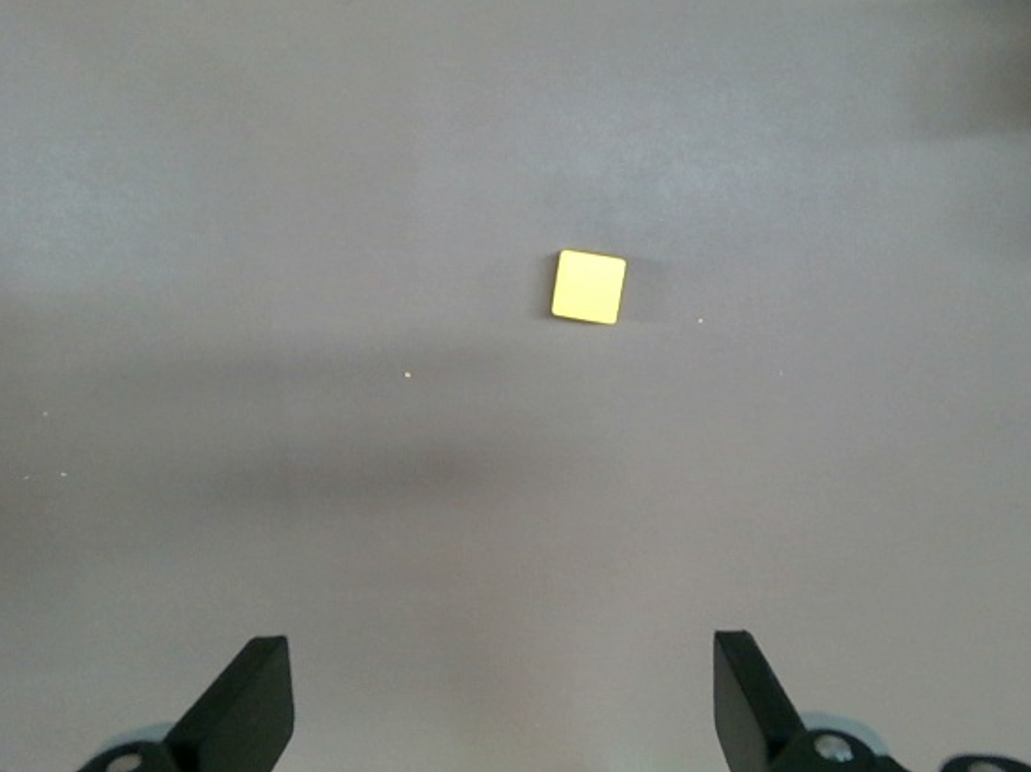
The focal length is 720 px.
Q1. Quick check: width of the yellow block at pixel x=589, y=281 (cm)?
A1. 5.1

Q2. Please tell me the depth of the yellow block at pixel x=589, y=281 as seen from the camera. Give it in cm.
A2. 55.1

